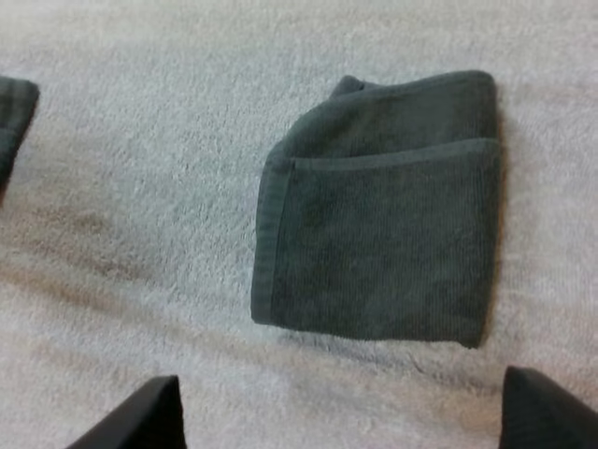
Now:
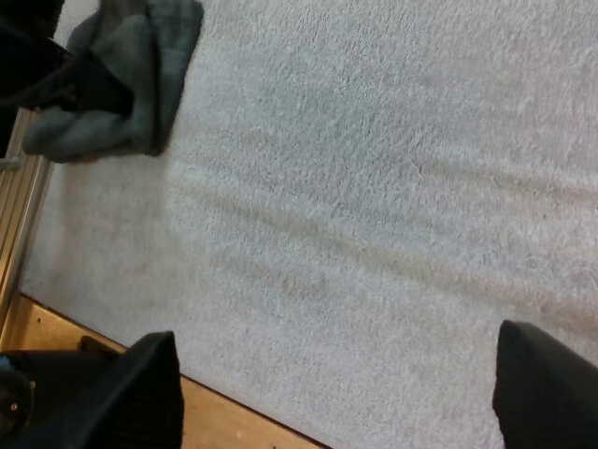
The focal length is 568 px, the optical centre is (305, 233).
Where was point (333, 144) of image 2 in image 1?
[171, 229]
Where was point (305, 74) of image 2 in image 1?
[143, 159]
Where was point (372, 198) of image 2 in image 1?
[209, 283]
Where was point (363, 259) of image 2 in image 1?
[199, 345]
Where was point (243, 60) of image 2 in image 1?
[79, 142]
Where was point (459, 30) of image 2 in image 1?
[289, 128]
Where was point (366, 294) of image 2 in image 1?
[202, 381]
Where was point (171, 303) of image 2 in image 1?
out of view
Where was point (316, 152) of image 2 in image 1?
[153, 237]
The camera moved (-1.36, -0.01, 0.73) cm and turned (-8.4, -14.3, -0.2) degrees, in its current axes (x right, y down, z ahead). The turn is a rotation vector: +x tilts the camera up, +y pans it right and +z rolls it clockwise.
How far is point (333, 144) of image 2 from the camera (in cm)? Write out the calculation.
Same point in image 1: (171, 229)
Lens distortion: small
With the camera's turn undone = (171, 229) rotated by (8.4, 14.3, 0.2) degrees = (315, 146)
Parallax in x = 315 − 333 = -18 px
Pixels from centre = 315 − 305 = 10 px
Depth = (focal length × move right − pixels from centre × move ahead) ÷ parallax = (568 × (-1.36) − 10 × 0.73) ÷ (-18) = (-772.48 − 7.3) ÷ (-18) = -779.78 ÷ (-18) = 43.3 cm
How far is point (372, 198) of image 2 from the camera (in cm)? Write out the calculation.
Same point in image 1: (209, 283)
Lens distortion: small
With the camera's turn undone = (209, 283) rotated by (8.4, 14.3, 0.2) degrees = (352, 199)
Parallax in x = 352 − 372 = -20 px
Pixels from centre = 352 − 305 = 47 px
Depth = (focal length × move right − pixels from centre × move ahead) ÷ parallax = (568 × (-1.36) − 47 × 0.73) ÷ (-20) = (-772.48 − 34.31) ÷ (-20) = -806.79 ÷ (-20) = 40.3 cm
